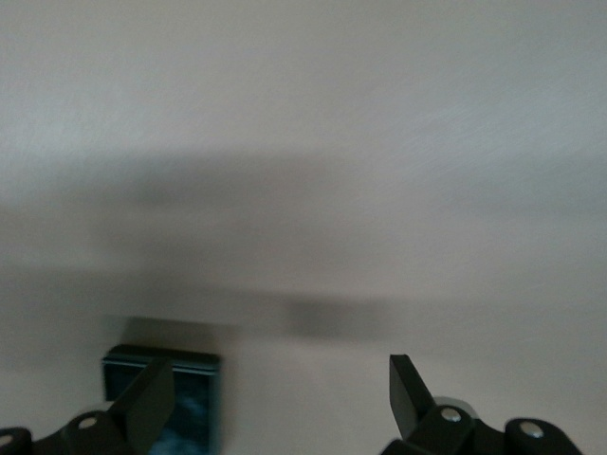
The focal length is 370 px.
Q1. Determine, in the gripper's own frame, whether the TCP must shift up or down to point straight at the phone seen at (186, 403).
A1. down

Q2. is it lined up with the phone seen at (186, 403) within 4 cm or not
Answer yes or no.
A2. no

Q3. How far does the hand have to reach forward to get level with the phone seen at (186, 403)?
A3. 2.1 in

